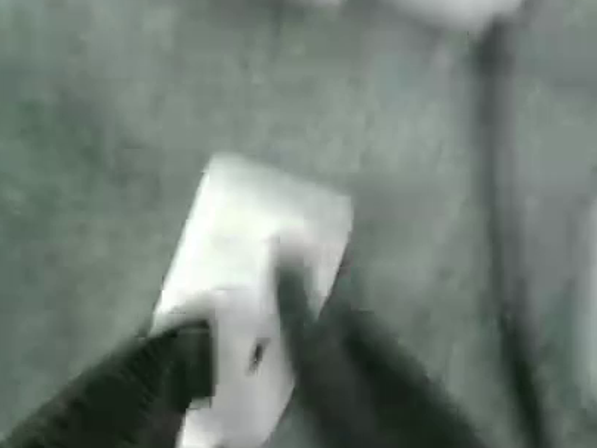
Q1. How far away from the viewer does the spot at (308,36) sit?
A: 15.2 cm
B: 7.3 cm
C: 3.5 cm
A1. A

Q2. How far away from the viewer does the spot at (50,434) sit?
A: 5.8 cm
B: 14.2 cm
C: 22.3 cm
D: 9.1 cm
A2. D

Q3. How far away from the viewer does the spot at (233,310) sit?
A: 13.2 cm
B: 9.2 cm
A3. A

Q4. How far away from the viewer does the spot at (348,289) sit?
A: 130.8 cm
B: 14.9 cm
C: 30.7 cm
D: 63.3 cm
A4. B

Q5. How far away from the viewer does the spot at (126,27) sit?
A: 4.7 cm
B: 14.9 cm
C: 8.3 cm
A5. B

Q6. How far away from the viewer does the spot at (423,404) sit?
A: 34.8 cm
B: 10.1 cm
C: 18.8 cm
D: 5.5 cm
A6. B

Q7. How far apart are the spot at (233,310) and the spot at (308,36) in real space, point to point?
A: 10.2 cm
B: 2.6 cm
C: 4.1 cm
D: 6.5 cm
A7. D

